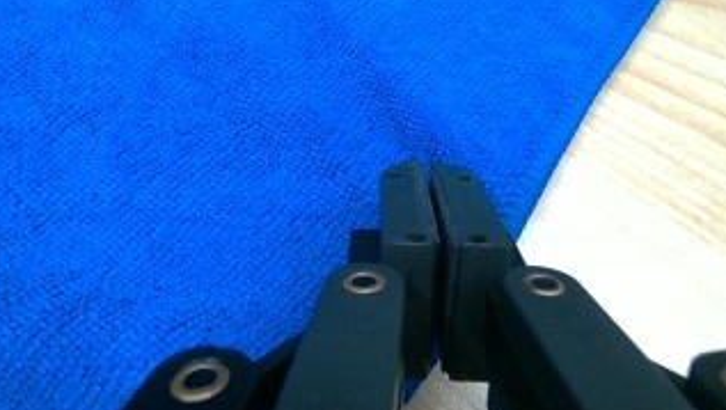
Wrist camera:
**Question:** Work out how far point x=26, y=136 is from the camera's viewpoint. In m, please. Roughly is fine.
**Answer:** 0.13

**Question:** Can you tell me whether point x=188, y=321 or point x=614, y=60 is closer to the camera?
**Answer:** point x=188, y=321

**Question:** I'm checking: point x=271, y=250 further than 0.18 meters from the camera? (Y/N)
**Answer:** N

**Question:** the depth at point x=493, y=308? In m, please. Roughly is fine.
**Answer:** 0.07

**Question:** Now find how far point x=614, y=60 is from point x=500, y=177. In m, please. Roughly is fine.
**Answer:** 0.06

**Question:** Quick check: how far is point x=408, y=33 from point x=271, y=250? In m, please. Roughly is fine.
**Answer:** 0.08

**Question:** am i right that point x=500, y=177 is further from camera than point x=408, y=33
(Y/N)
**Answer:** N

